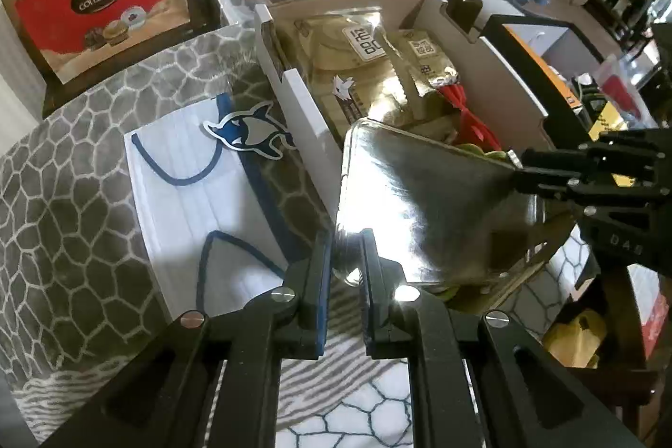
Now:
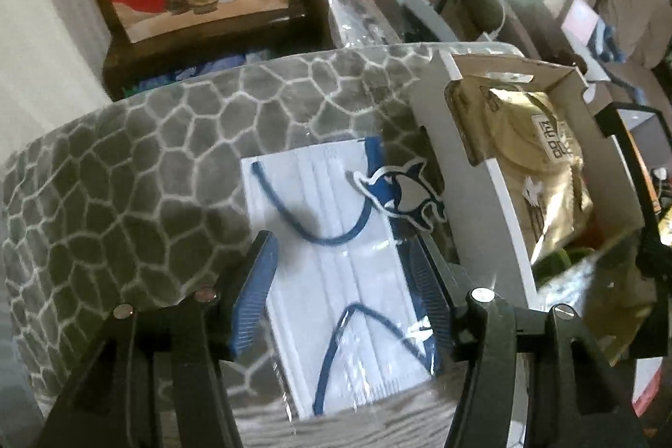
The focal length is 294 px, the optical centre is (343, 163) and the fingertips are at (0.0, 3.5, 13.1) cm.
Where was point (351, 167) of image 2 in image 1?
[204, 119]
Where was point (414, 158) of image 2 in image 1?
[261, 102]
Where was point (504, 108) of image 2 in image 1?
[314, 31]
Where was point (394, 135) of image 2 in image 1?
[243, 88]
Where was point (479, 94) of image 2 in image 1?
[294, 28]
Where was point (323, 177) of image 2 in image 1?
[183, 133]
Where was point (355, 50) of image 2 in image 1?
[214, 32]
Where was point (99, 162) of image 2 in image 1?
[33, 168]
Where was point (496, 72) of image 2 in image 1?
[330, 11]
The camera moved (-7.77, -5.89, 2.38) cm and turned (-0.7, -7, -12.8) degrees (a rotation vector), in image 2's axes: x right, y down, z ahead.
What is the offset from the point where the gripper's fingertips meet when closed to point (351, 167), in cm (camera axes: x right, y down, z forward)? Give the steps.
Match in image 1: (204, 119)
Lens distortion: too large to triangulate
Depth by eye ≈ 19.8 cm
Right of the camera = (x - centre x) · depth / focal length = (351 - 343) · 19.8 / 294 = 0.5 cm
Down from the camera = (y - centre y) · depth / focal length = (167 - 163) · 19.8 / 294 = 0.3 cm
From the fingertips = (right, down, depth) - fingertips = (0.5, 0.3, 19.8) - (0.0, 3.5, 13.1) = (0.5, -3.2, 6.7) cm
If I closed now, would that point be between the fingertips? no
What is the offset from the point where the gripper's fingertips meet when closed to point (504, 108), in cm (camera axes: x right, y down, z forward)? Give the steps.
Match in image 1: (314, 31)
Lens distortion: too large to triangulate
Depth by eye ≈ 16.3 cm
Right of the camera ≈ 10.1 cm
Down from the camera ≈ -3.4 cm
From the fingertips = (right, down, depth) - fingertips = (10.1, -3.4, 16.3) - (0.0, 3.5, 13.1) = (10.1, -6.9, 3.2) cm
If I closed now, would that point be between the fingertips? no
